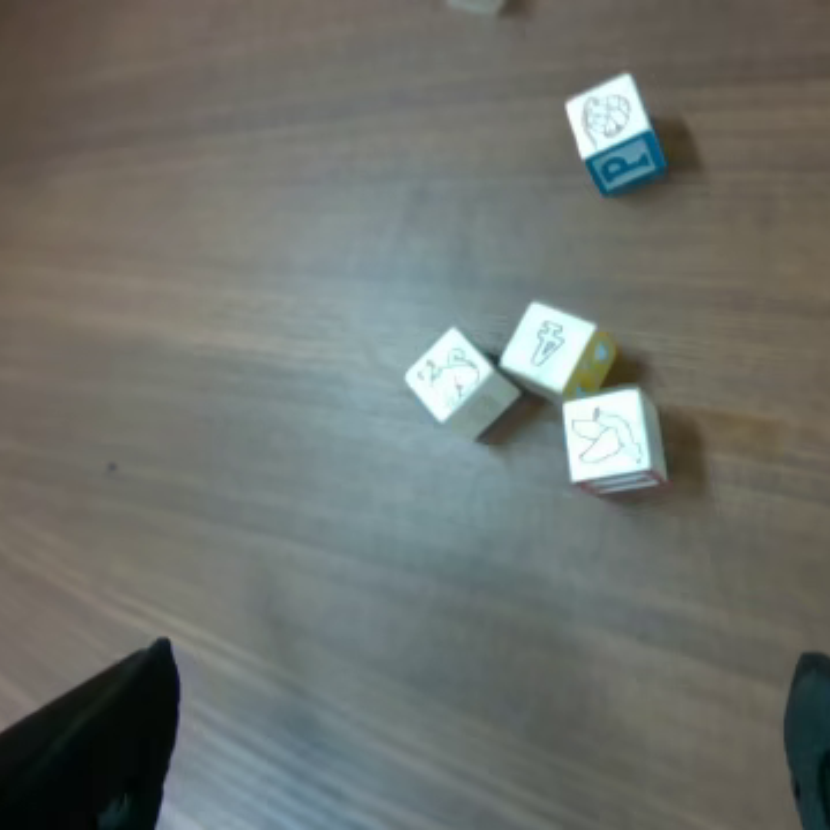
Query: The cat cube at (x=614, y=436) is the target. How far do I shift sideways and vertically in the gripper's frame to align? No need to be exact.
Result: Right 5 centimeters; down 5 centimeters
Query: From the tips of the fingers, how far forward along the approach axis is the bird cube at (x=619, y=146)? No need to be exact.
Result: About 24 centimeters
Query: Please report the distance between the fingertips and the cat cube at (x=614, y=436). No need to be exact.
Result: About 18 centimeters
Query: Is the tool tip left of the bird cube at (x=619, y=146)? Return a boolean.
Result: True
